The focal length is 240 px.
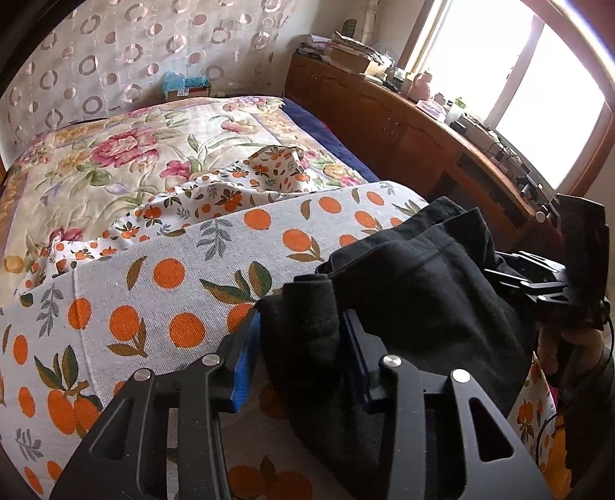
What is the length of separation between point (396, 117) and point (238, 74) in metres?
1.184

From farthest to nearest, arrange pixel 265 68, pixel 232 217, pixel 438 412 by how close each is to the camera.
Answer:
pixel 265 68 → pixel 232 217 → pixel 438 412

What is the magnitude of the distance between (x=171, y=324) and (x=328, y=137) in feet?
3.364

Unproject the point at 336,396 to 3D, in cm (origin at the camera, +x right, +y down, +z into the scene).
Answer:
(1.6, 6.3, 9.4)

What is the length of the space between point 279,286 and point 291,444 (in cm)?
9.2

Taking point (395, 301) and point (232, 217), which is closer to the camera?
point (395, 301)

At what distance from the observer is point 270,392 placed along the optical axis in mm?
106

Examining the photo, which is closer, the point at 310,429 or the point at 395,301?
the point at 310,429

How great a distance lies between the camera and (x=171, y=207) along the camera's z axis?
0.472 metres

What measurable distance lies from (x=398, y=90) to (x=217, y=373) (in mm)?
1724

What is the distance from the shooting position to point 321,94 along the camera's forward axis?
4.515 ft

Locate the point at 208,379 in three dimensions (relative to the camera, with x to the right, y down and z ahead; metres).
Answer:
(-0.030, 0.040, 0.066)

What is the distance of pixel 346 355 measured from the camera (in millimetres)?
93

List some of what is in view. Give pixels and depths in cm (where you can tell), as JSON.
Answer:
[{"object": "flowered quilt", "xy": [115, 154], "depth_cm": 54.9}, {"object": "bright window", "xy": [538, 88]}, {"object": "small black knit garment", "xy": [414, 276], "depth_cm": 12.8}, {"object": "long brown wooden cabinet", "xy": [384, 119], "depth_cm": 111.9}]

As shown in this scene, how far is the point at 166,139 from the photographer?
0.653 metres

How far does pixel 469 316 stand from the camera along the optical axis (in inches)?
4.91

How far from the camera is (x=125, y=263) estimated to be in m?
0.123

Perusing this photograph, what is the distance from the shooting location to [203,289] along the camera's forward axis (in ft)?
0.427
